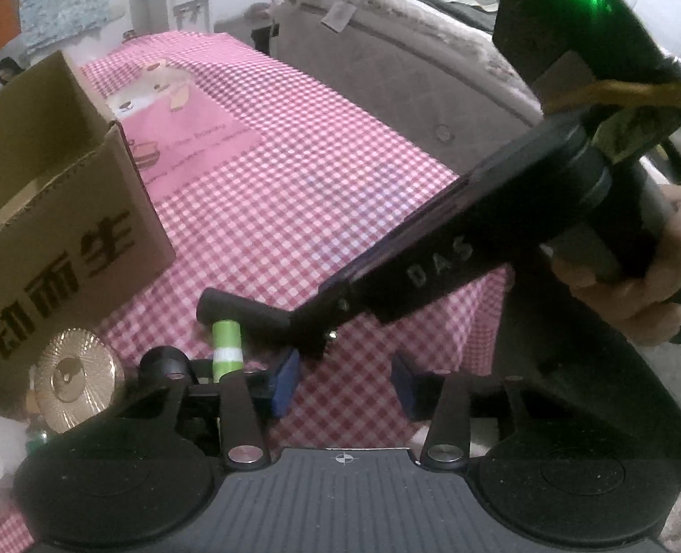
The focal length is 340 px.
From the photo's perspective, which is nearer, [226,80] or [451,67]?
[226,80]

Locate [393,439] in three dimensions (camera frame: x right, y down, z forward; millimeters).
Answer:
(27, 86, 163)

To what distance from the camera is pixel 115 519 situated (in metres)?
0.035

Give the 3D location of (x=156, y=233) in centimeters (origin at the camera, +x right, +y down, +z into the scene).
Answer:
(-10.0, -2.4, 16.5)

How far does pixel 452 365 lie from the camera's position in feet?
0.622

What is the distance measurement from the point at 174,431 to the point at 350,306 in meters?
0.082

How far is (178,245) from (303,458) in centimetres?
18.0

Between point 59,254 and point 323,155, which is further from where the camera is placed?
point 323,155

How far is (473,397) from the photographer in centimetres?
8.8

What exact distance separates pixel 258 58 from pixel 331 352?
344 millimetres

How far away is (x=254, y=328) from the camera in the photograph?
0.170 m

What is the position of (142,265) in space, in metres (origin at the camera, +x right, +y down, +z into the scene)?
(-0.114, -0.006, 0.173)

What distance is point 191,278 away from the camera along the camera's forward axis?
0.193 meters

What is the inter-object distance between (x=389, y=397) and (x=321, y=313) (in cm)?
6.6

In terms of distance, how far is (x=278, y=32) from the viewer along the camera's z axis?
60.2 centimetres

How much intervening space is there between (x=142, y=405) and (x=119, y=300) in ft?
0.410

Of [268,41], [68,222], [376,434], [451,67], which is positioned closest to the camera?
[68,222]

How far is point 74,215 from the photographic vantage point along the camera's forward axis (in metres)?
0.113

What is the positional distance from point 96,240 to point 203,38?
0.387 m

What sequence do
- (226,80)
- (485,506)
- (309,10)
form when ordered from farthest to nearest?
(309,10), (226,80), (485,506)

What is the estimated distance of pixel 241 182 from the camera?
23.6 centimetres

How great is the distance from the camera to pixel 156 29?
1075 millimetres

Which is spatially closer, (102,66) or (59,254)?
(59,254)
